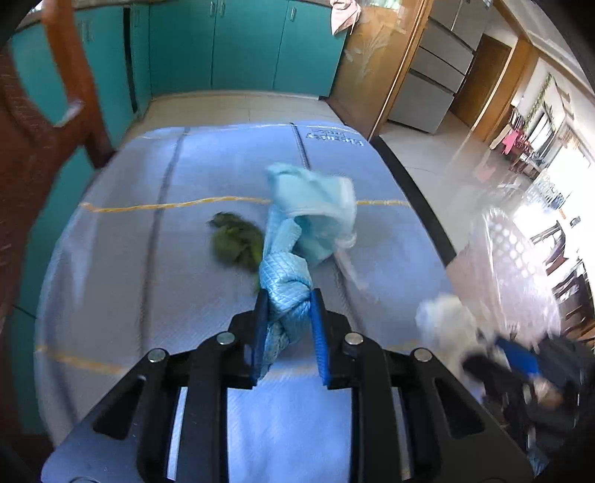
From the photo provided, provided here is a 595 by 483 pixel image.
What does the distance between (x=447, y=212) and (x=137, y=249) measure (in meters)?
1.33

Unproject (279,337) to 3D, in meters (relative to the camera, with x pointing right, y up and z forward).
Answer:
(-0.004, -0.048, 0.106)

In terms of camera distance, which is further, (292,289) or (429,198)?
(429,198)

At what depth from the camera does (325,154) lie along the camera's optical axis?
27.0 centimetres

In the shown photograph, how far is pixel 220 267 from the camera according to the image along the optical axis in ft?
0.55

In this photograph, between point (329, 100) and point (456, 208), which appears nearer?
point (456, 208)

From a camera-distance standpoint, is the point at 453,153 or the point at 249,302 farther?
the point at 453,153

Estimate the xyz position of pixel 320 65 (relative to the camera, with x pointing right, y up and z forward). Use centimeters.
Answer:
(21.7, 118.5, 121.7)

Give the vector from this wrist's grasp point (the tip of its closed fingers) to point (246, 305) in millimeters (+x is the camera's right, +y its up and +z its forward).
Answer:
(-29, -12, 22)

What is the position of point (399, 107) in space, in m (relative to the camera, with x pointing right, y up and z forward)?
(0.858, 1.022, 1.399)

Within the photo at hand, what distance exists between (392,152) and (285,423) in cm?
140.7

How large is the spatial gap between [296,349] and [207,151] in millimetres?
228

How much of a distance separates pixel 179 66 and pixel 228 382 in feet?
5.33

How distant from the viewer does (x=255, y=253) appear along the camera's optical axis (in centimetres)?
17.4

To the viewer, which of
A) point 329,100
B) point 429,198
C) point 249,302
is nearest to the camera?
point 249,302

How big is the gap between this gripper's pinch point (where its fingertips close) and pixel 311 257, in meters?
0.04

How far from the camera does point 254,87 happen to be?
128.9 centimetres

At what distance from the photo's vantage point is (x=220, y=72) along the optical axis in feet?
3.72

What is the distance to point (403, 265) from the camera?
0.19 m

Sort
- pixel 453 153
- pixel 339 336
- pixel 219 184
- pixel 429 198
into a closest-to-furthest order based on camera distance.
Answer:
pixel 339 336 → pixel 219 184 → pixel 429 198 → pixel 453 153

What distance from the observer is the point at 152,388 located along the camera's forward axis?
0.152ft

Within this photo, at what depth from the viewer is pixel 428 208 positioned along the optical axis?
954mm

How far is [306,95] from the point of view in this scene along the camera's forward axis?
55.74 inches

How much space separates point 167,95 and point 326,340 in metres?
1.69

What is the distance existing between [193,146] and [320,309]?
242mm

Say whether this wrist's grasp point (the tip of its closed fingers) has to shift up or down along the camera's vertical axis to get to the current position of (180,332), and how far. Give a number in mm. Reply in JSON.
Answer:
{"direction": "down", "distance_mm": 28}

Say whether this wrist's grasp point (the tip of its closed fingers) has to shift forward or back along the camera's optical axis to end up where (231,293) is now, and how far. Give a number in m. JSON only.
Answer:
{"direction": "forward", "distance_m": 0.026}
